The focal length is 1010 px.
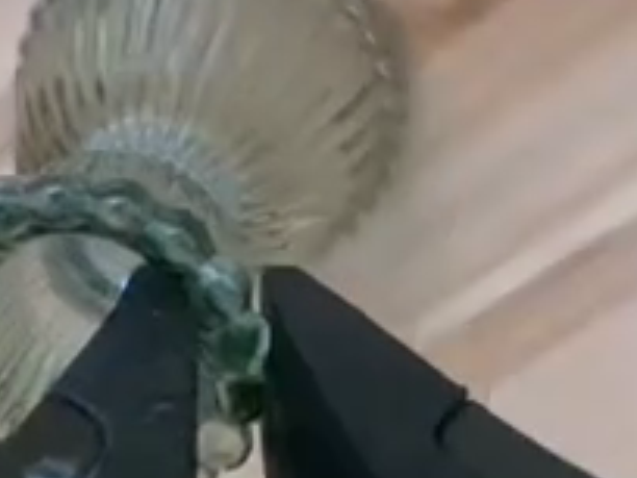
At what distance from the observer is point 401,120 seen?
0.640ft

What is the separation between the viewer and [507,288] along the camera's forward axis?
21.2cm

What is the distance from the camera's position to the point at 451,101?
0.20 meters

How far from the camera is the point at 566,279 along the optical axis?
0.21m

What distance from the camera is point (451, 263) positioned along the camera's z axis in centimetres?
20.9

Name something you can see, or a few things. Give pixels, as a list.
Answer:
- pale green glass holder [195,107]

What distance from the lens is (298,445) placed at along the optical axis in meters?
0.08

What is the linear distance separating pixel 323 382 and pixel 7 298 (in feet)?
0.16

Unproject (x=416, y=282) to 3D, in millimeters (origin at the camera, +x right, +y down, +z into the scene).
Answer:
(18, 8, 209)

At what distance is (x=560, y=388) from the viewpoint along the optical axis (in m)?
0.22

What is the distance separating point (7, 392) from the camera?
0.371 ft

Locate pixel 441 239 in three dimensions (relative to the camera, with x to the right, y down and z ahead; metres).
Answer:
(0.023, 0.000, 0.207)

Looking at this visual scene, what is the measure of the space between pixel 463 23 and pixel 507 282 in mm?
53

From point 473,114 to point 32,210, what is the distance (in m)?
0.12
